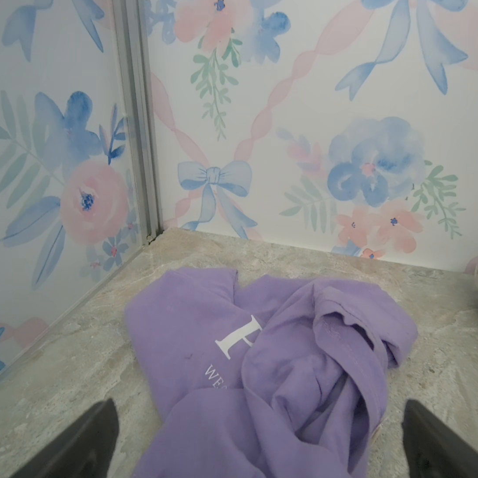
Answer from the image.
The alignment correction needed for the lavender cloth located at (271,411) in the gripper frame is 1.1 centimeters right and 10.1 centimeters down.
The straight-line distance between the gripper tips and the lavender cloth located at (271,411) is 12.7 centimeters.
